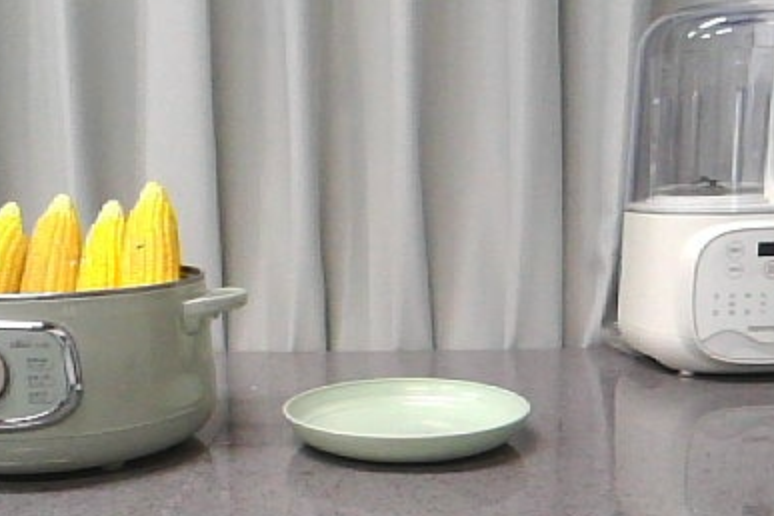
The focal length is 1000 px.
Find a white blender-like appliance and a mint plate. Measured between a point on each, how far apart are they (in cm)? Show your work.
White blender-like appliance: pixel (733, 201), depth ≈ 97.7 cm
Mint plate: pixel (409, 417), depth ≈ 82.3 cm
Difference in the image plane ≈ 38.1 cm
Depth difference = 97.7 − 82.3 = 15.4 cm
Total distance = √(difference in the image plane² + depth difference²) = √(38.1² + 15.4²) = 41.1 cm
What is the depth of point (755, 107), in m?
0.988
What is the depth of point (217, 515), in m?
0.629
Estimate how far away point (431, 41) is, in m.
1.115
